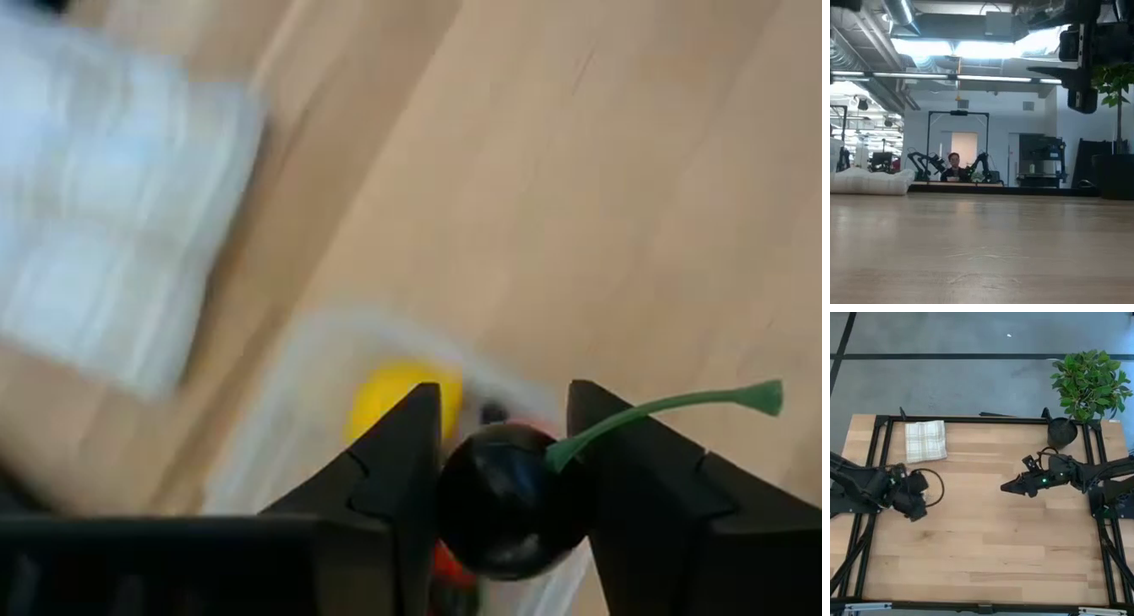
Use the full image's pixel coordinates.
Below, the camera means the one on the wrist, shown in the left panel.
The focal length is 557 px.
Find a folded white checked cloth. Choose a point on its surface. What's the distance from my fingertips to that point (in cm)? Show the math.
Where the fingertips would meet: pixel (491, 410), depth ≈ 11.0 cm
Folded white checked cloth: pixel (76, 240), depth ≈ 27.5 cm
Ahead = object depth - fingertip depth = 27.5 - 11.0 = 16.5 cm
Right of the fingertips ≈ -19.2 cm
Down from the fingertips ≈ -5.6 cm
Straight-line distance = sqrt(ahead^2 + right^2 + down^2) = sqrt(16.5^2 + (-19.2)^2 + (-5.6)^2) = 25.9 cm
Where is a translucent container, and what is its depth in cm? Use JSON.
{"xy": [316, 370], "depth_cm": 28.6}
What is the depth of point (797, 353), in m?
0.243
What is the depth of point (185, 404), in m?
0.298
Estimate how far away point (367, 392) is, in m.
0.244
